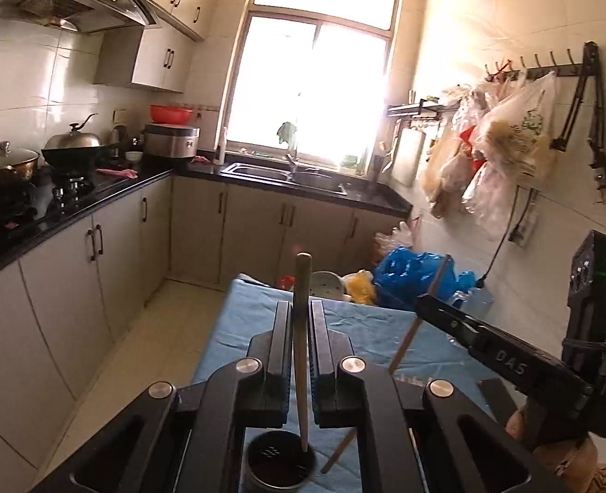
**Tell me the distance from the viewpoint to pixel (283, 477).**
roughly 0.26 meters

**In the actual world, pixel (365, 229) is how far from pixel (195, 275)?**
roughly 1.14 meters

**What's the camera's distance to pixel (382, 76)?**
roughly 1.82 meters

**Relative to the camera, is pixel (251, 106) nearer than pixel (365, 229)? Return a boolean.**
false

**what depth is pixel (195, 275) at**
roughly 1.80 meters

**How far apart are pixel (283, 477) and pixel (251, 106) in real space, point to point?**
roughly 2.20 meters

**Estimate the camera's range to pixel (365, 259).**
roughly 1.72 meters

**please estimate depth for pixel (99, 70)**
roughly 1.05 meters

